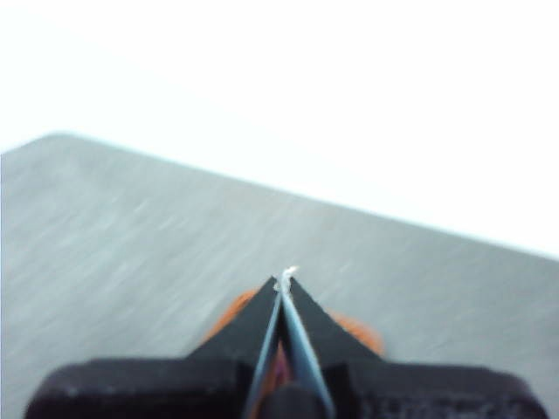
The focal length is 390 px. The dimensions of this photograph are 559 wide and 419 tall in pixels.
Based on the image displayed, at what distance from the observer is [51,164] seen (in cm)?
85.4

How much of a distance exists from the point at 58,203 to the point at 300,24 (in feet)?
1.805

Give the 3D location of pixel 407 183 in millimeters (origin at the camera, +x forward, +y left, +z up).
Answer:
(735, -225, 46)

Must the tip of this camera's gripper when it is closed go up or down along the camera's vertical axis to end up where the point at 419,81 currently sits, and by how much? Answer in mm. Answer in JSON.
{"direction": "up", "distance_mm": 230}

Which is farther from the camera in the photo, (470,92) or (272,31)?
(272,31)

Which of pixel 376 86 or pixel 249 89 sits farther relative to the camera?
pixel 249 89

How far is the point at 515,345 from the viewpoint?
0.547 m

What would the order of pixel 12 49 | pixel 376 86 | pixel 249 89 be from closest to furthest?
1. pixel 376 86
2. pixel 249 89
3. pixel 12 49

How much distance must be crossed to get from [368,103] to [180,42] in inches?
14.78

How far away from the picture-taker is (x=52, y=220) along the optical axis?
27.86 inches

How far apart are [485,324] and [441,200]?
0.785 ft

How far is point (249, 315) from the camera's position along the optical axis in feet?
0.321

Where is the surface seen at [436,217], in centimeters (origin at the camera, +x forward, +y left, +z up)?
(75.1, -28.5, -1.8)

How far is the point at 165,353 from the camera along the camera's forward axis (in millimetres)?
506

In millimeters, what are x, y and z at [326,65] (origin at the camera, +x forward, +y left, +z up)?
(679, -68, 245)

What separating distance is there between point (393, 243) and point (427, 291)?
0.115 m

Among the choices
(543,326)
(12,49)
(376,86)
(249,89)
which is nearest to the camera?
(543,326)

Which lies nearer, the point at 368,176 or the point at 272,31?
the point at 272,31

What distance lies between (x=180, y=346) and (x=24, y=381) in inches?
7.09

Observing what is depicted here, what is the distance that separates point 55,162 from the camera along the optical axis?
0.862 metres

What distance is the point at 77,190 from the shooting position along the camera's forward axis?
2.576 feet

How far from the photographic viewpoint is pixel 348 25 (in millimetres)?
634

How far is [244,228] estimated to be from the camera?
2.374 ft

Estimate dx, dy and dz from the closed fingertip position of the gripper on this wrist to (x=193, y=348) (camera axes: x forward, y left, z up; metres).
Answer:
(0.380, 0.121, -0.157)

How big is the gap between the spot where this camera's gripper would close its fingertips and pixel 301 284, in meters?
0.497

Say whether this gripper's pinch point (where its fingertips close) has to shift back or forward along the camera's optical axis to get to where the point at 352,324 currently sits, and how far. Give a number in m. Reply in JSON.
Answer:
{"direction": "forward", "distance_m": 0.427}

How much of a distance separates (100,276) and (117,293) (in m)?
0.050
